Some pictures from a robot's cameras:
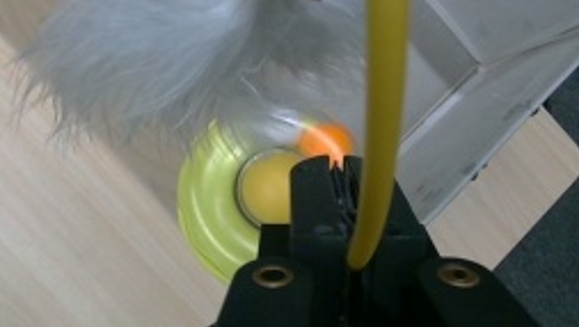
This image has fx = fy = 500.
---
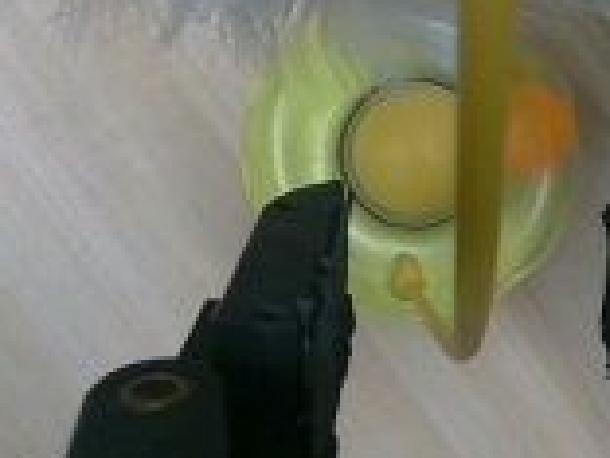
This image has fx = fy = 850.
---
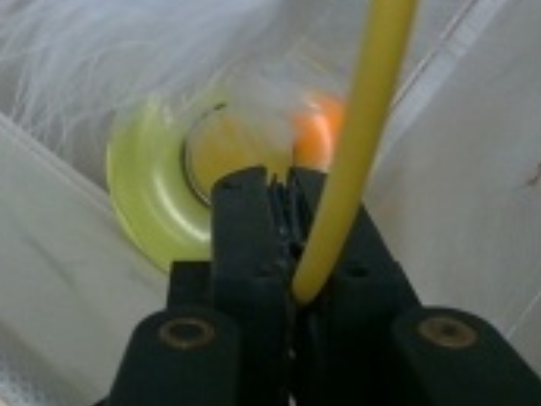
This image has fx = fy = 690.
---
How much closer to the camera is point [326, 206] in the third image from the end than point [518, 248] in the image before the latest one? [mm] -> 113 mm
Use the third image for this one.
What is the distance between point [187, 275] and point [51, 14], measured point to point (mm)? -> 197 mm
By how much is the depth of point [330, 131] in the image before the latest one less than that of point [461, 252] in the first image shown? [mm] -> 302 mm
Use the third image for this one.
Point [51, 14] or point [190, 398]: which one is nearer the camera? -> point [190, 398]
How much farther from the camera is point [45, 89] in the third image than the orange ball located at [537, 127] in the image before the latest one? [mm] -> 60 mm
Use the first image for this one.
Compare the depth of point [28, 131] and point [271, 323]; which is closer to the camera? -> point [271, 323]
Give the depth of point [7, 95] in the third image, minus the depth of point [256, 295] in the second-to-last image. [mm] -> 189 mm
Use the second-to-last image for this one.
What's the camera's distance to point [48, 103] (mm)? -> 263 mm
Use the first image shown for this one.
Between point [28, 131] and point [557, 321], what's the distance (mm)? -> 1238 mm
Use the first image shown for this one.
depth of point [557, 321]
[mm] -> 1205 mm
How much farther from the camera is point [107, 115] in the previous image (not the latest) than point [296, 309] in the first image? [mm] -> 195 mm
